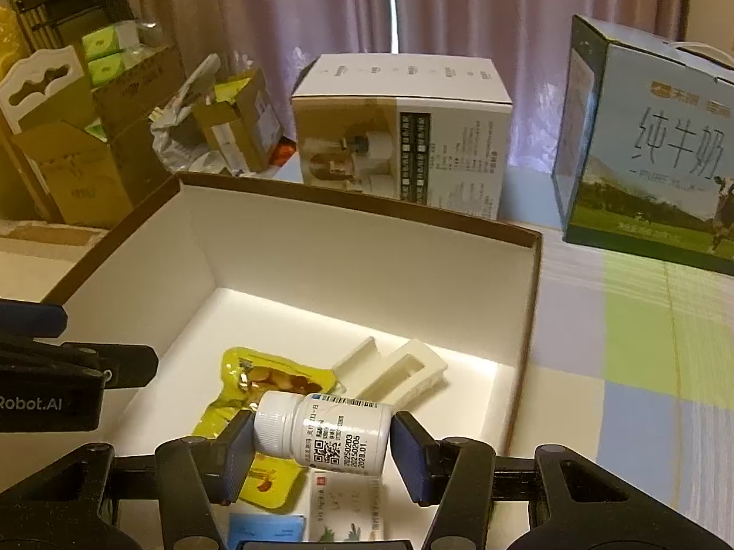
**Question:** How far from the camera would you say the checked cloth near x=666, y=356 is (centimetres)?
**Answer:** It's roughly 27.1 centimetres from the lens.

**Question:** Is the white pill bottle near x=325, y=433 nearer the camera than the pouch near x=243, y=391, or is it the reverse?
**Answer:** Closer: the white pill bottle

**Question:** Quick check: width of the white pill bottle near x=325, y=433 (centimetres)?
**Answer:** My estimate is 2.3 centimetres.

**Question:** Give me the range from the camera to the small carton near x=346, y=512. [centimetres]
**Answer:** That's 20.9 centimetres.

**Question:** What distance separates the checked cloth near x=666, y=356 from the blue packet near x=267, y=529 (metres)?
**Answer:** Best guess: 0.320 metres.

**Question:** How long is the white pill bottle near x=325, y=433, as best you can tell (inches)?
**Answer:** I'd say 1.6 inches.

